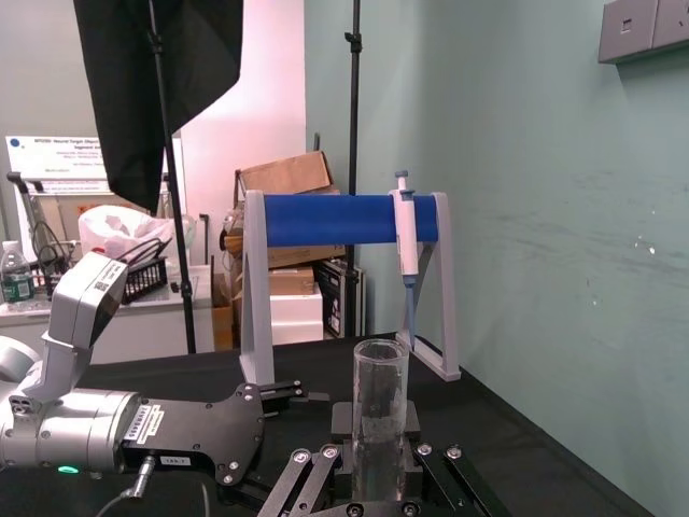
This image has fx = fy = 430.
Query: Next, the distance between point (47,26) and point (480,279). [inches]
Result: 103.1
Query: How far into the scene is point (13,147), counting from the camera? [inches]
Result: 90.7
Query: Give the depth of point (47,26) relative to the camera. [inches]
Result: 88.4
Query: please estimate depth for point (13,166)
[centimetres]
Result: 232.1
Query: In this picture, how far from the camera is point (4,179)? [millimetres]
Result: 2306
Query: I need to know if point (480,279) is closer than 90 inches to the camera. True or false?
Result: true
